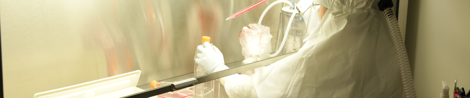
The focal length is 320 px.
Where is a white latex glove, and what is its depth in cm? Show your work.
Pixel: (210, 58)
Endpoints: (197, 45), (223, 70)
Span in pixels = √((223 − 197)² + (70 − 45)²) = 36 px
Real span ≈ 11.3 cm
Distance from the camera = focal length × real span ÷ span in pixels = 320 × 11.3 ÷ 36 = 100.4 cm
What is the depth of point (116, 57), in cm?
112.5
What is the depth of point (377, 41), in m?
0.94
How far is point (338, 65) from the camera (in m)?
0.91
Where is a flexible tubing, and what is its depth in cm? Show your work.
Pixel: (285, 36)
Endpoints: (275, 56), (295, 12)
Span in pixels = √((295 − 275)² + (56 − 12)²) = 48 px
Real span ≈ 22.5 cm
Distance from the camera = focal length × real span ÷ span in pixels = 320 × 22.5 ÷ 48 = 150.0 cm
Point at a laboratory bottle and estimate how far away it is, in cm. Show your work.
Pixel: (292, 31)
Endpoints: (291, 9), (291, 52)
Span in pixels = 52 − 9 = 43 px
Real span ≈ 20.1 cm
Distance from the camera = focal length × real span ÷ span in pixels = 320 × 20.1 ÷ 43 = 149.6 cm
